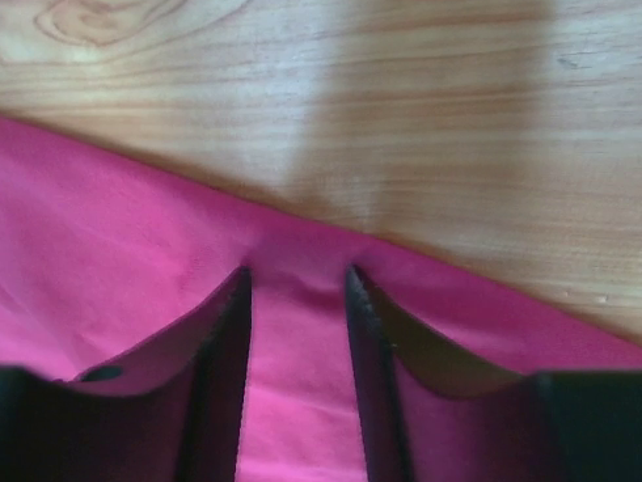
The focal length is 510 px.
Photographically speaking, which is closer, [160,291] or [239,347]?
[239,347]

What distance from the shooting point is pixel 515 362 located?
15.1 centimetres

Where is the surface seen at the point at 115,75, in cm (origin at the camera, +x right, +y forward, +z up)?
(-5.3, 12.7, 4.3)

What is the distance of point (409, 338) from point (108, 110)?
0.100 m

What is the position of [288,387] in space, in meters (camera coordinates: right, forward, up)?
(-0.012, 0.185, -0.052)

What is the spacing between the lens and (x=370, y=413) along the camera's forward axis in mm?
110

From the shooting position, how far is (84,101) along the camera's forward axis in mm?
135

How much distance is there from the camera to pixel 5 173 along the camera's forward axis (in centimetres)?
15.7

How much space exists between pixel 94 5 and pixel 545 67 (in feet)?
0.337

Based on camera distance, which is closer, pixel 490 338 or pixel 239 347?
pixel 239 347

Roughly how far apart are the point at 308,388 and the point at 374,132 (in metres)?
0.101

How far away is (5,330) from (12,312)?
1.6cm

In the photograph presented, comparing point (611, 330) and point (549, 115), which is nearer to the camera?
point (549, 115)

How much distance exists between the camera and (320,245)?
0.144m

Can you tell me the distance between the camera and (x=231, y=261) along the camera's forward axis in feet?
0.510

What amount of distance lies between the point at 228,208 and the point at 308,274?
0.030m

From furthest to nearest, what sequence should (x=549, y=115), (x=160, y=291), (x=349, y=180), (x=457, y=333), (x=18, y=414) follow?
(x=160, y=291)
(x=457, y=333)
(x=349, y=180)
(x=549, y=115)
(x=18, y=414)

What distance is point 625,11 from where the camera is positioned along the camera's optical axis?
91 mm

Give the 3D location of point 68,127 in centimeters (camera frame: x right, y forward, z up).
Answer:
(-7.3, 14.2, 3.3)

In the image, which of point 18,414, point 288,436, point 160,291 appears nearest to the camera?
point 18,414

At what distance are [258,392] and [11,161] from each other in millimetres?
117

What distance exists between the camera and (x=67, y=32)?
12.2cm

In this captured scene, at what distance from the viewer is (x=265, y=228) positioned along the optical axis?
145 millimetres
